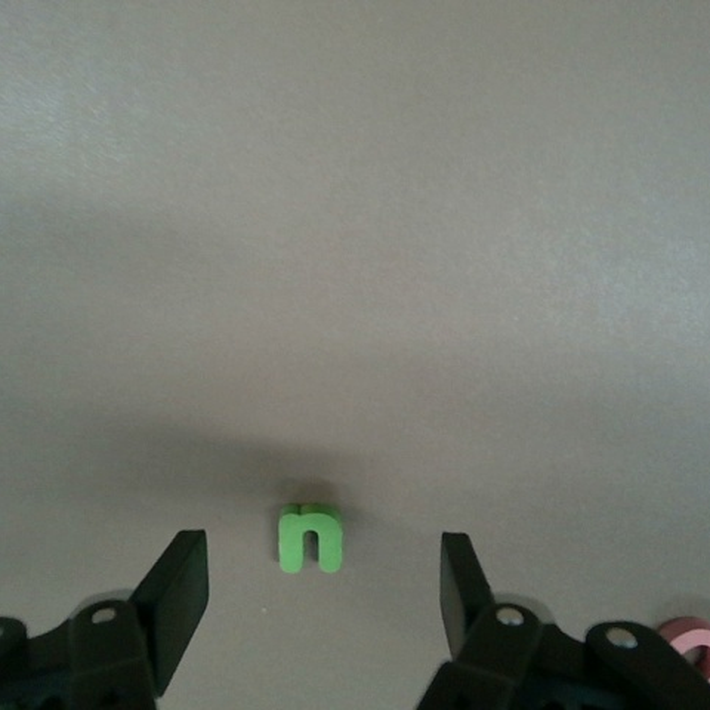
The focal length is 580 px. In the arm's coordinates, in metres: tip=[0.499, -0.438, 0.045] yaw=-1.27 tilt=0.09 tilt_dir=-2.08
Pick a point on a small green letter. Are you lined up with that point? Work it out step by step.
Small green letter: at (311, 537)
Spot straight below the gripper: (322, 515)
Gap right in the picture: about -0.005 m
Gap up in the picture: about -0.012 m
Picture right, in the arm's axes = (cos(yaw), sin(yaw)) = (cos(-1.27), sin(-1.27)) = (0.296, -0.955)
Picture up, in the arm's axes = (-sin(yaw), cos(yaw)) = (0.955, 0.296)
Move = gap right * picture right + gap up * picture up = -0.005 * (0.296, -0.955) + (-0.012) * (0.955, 0.296) = (-0.013, 0.001) m
Goal = tip + move = (0.499, -0.438) + (-0.013, 0.001) = (0.486, -0.437) m
Length of the move = sqrt((-0.013)^2 + 0.001^2) = 0.013 m
Lined up (within 0.02 m)? 0.013 < 0.02, so yes
